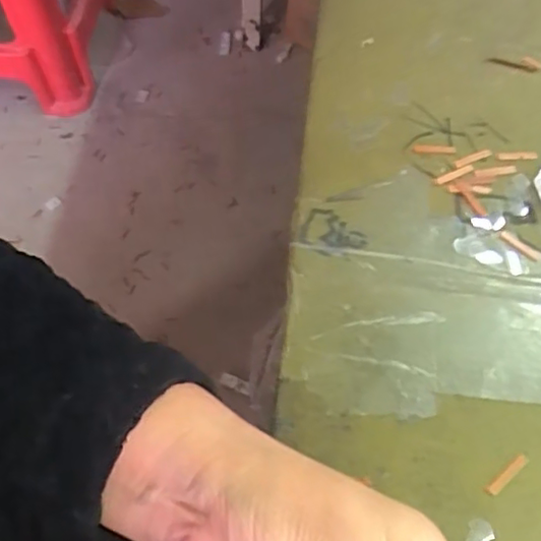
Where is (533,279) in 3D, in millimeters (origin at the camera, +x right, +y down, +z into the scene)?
(125, 4, 302)

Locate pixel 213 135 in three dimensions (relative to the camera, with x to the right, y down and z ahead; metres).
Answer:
(-0.117, -0.274, 1.289)

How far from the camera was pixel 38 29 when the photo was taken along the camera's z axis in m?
1.18

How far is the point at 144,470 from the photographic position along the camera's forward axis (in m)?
0.23

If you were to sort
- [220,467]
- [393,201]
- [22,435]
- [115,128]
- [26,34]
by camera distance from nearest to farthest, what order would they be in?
[220,467] < [22,435] < [393,201] < [26,34] < [115,128]

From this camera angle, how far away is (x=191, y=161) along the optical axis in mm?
1262

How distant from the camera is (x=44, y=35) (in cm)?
119.5

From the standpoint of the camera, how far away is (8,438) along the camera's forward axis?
244 mm

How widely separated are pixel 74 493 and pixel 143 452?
0.03 meters

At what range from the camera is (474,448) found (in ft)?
0.87

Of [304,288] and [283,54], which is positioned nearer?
[304,288]

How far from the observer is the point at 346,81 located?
1.181 feet

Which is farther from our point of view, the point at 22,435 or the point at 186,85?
the point at 186,85

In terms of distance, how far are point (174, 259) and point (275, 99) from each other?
412mm

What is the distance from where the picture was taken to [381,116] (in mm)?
345

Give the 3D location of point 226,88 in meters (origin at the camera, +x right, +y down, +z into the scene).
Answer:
(-0.094, -0.386, 1.348)

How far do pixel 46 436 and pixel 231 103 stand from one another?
1171mm

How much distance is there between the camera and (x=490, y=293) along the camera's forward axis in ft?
0.98

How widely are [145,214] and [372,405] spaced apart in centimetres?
100.2

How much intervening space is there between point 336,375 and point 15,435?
0.13 m

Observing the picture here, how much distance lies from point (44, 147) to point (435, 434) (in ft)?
3.85

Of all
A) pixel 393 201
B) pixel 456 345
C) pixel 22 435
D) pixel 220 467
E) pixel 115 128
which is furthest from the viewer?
pixel 115 128

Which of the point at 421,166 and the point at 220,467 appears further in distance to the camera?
the point at 421,166
